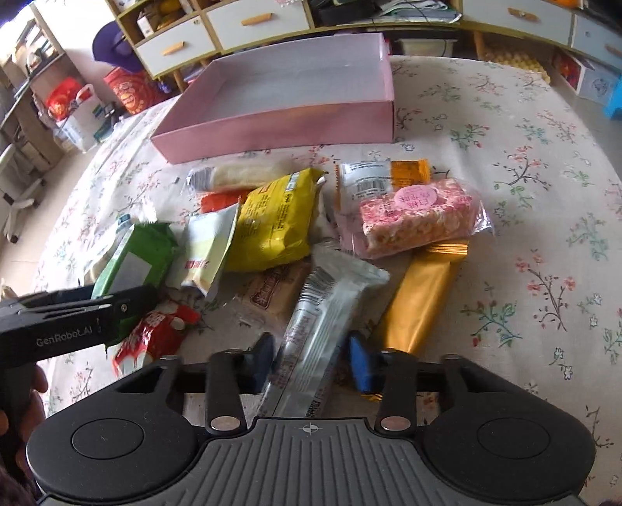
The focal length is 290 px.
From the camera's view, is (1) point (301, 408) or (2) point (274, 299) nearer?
(1) point (301, 408)

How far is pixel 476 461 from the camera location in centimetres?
4.0

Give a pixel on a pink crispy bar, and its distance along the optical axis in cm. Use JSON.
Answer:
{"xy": [416, 220], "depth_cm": 15.6}

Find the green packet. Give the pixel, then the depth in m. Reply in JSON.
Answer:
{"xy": [136, 257], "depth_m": 0.177}

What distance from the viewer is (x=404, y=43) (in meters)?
0.753

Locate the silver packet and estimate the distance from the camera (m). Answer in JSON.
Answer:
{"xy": [323, 327], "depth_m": 0.142}

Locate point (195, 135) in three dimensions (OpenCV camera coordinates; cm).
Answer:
(-11.5, -13.1, 24.7)

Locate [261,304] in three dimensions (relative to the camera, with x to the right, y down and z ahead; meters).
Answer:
(-0.029, 0.020, 0.166)

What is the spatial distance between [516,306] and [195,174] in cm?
25.5

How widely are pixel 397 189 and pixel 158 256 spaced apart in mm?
174

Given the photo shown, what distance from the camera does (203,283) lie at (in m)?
0.155

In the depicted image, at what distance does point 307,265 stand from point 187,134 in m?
0.194

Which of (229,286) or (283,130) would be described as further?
(283,130)

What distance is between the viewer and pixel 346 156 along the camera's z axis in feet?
0.760

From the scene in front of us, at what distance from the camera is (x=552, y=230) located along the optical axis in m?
0.157

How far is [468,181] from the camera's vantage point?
0.631 ft

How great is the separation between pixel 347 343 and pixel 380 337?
0.020 m

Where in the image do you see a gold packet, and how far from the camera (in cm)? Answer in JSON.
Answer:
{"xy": [424, 296], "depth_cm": 15.3}

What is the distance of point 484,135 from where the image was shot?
21.1cm

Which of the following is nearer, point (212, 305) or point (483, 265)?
point (483, 265)

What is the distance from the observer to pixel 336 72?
1.001 ft
